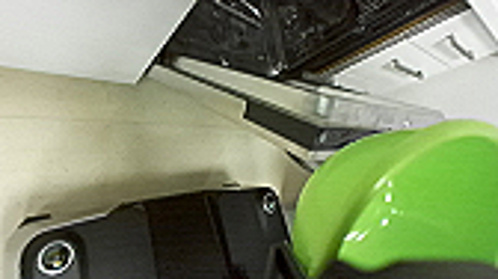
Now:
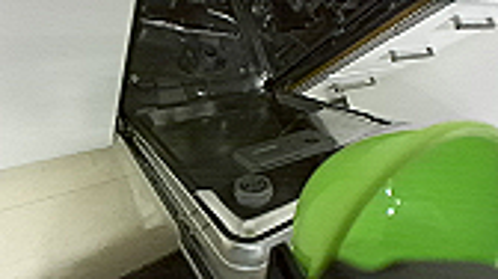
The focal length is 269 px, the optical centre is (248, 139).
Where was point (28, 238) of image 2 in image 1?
[28, 152]
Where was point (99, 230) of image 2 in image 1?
[100, 164]
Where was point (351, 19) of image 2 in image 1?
[372, 20]
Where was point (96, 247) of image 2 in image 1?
[93, 180]
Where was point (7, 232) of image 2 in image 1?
[8, 140]
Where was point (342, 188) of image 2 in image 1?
on the gripper
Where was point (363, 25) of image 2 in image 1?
[382, 26]
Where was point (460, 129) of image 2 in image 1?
on the gripper
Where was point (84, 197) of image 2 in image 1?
[93, 129]
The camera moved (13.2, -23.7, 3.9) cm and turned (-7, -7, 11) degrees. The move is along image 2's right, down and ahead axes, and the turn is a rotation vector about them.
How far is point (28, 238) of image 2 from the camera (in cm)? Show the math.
Same point in image 1: (28, 152)
Lens distortion: small
With the camera's turn undone = (28, 152) rotated by (7, 7, -11) degrees = (82, 155)
Disparity in y = 155 − 238 = -83 px
Pixels from centre = 155 − 139 = 16 px
Depth = (focal length × move down − pixels from centre × move ahead) ÷ disparity = (269 × (-23.7) − 16 × 3.9) ÷ (-83) = (-6375.3 − 62.4) ÷ (-83) = -6437.7 ÷ (-83) = 77.6 cm
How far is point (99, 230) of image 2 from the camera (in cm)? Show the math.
Same point in image 1: (100, 164)
Lens distortion: small
With the camera's turn undone = (100, 164) rotated by (7, 7, -11) degrees = (145, 154)
Disparity in y = 154 − 230 = -76 px
Pixels from centre = 154 − 139 = 15 px
Depth = (focal length × move down − pixels from centre × move ahead) ÷ disparity = (269 × (-23.7) − 15 × 3.9) ÷ (-76) = (-6375.3 − 58.5) ÷ (-76) = -6433.8 ÷ (-76) = 84.7 cm
